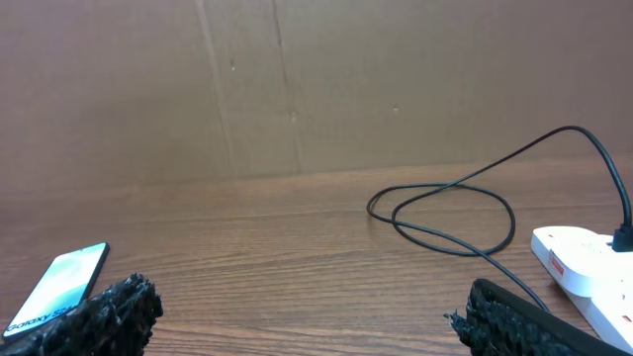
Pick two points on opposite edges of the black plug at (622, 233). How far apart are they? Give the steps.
Actual size ≈ 2.2 cm
Endpoints: (622, 224), (622, 251)
Apparent size = 251 − 224 = 27 px
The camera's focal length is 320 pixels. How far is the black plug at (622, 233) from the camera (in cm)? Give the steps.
Distance = focal length × actual size ÷ apparent size = 320 × 2.2 ÷ 27 = 26.1 cm
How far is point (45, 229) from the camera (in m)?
0.600
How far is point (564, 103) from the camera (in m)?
0.526
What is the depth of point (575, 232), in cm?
32.8
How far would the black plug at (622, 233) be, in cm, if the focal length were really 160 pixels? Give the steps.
Distance = focal length × actual size ÷ apparent size = 160 × 2.2 ÷ 27 = 13.0 cm
